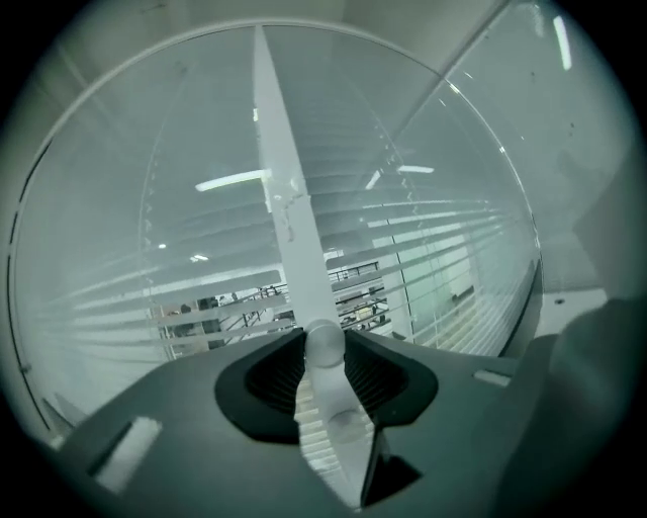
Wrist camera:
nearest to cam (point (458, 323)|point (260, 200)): Point (260, 200).
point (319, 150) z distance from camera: 160 millimeters.
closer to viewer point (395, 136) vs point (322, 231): Point (322, 231).
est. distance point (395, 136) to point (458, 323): 312 millimeters.
